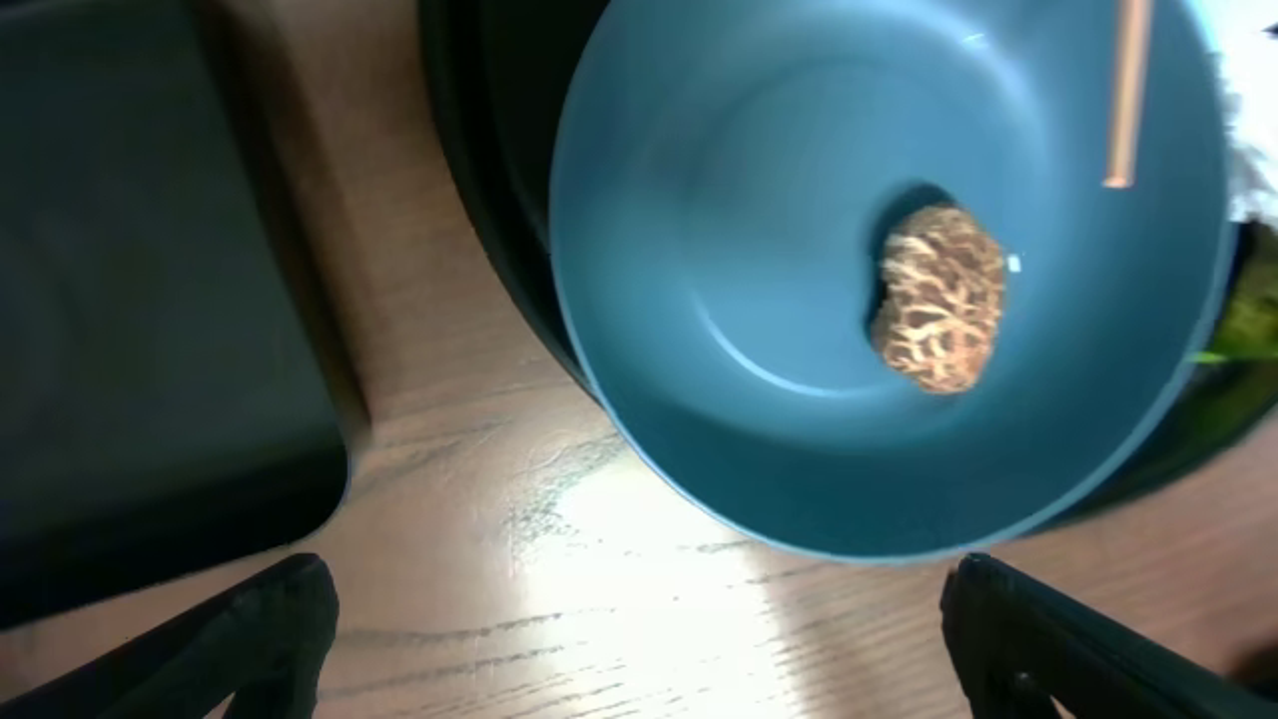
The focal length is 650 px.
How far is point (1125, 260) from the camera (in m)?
0.216
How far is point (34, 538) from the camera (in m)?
0.216
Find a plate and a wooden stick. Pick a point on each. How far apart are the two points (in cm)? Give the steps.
Plate: pixel (801, 300), depth ≈ 22.8 cm
Wooden stick: pixel (1131, 90), depth ≈ 19.8 cm
Gap in the image plane ≈ 11.4 cm
Depth gap = 22.8 - 19.8 = 3.0 cm
Straight-line distance = √(gap in the image plane² + depth gap²) = √(11.4² + 3.0²) = 11.8 cm
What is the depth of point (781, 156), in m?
0.221
